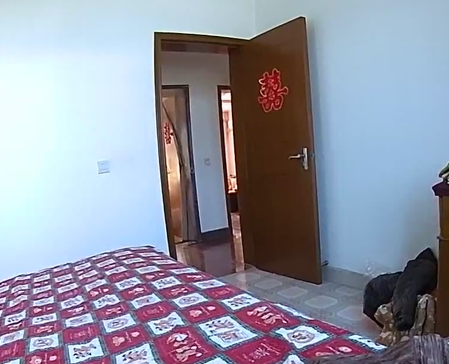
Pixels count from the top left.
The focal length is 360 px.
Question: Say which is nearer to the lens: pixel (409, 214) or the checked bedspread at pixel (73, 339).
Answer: the checked bedspread at pixel (73, 339)

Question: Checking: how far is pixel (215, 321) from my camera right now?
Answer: ~0.72 m

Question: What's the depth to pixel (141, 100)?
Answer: ~2.69 m

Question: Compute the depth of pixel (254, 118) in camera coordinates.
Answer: ~3.00 m

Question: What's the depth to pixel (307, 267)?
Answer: ~2.58 m

